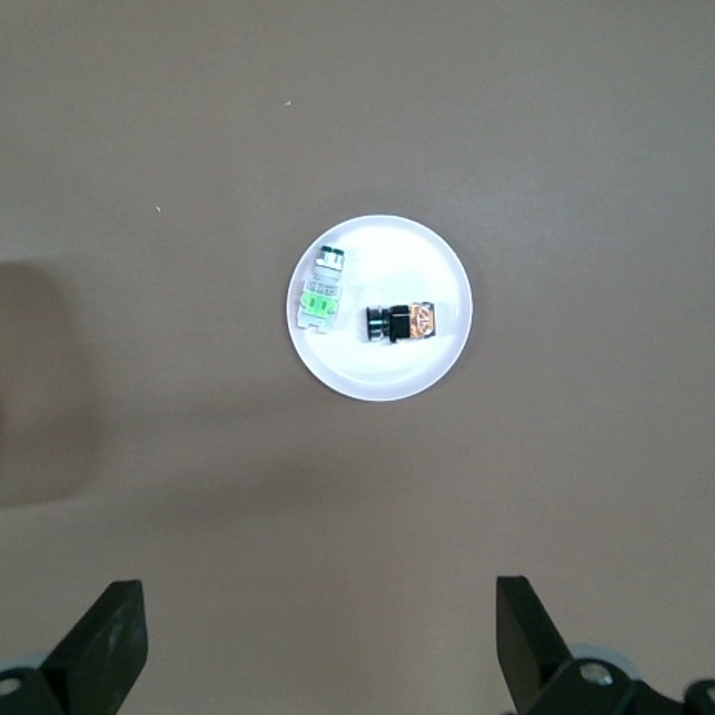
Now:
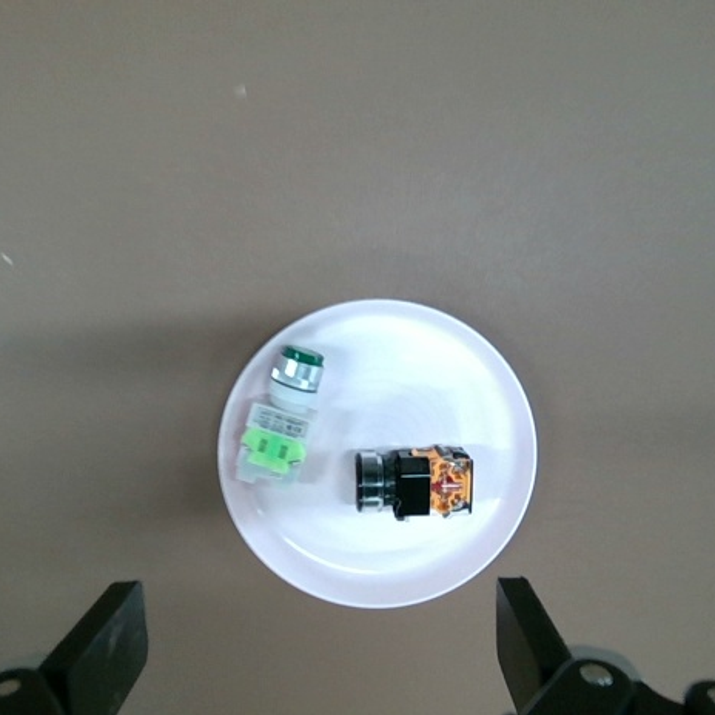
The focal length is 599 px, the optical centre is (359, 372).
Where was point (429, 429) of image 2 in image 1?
[409, 295]
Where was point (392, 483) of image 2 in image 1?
[387, 321]
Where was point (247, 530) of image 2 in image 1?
[303, 355]
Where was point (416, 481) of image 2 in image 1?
[402, 318]
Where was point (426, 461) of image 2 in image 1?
[407, 307]
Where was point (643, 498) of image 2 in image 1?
[542, 334]
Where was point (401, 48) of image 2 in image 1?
[384, 72]
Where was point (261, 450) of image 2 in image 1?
[311, 305]
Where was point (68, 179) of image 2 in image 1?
[196, 155]
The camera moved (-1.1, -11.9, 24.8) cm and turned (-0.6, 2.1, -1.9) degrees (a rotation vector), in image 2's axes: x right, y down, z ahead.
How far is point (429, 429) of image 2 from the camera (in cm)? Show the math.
In image 1: (409, 295)
Lens distortion: small
With the camera's turn undone = (409, 295) rotated by (0.6, -2.1, 1.9) degrees = (390, 290)
Disparity in y = 290 - 429 = -139 px
Pixels from centre = 290 - 372 = -82 px
Depth = (focal length * move down - pixels from centre * move ahead) / disparity = (599 * (-11.9) - (-82) * 24.8) / (-139) = (-7128.1 - (-2033.6)) / (-139) = -5094.5 / (-139) = 36.7 cm
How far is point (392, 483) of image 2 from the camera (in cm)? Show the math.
In image 1: (387, 321)
Lens distortion: small
With the camera's turn undone = (387, 321) rotated by (0.6, -2.1, 1.9) degrees = (367, 315)
Disparity in y = 315 - 483 = -168 px
Pixels from centre = 315 - 372 = -57 px
Depth = (focal length * move down - pixels from centre * move ahead) / disparity = (599 * (-11.9) - (-57) * 24.8) / (-168) = (-7128.1 - (-1413.6)) / (-168) = -5714.5 / (-168) = 34.0 cm
